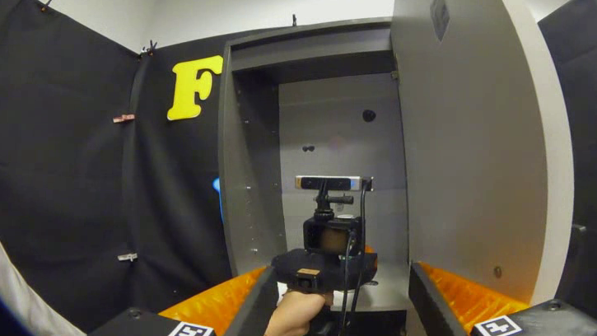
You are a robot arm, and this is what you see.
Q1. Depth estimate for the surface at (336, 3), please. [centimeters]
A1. That's 97.4 centimeters.

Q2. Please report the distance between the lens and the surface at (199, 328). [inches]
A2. I'd estimate 3.0 inches.

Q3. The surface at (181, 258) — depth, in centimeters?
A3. The depth is 88.5 centimeters.

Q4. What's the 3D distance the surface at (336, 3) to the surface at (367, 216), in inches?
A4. My estimate is 41.1 inches.

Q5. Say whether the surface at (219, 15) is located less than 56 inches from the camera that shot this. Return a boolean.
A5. True

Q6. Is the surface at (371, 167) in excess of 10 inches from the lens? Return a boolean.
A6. True

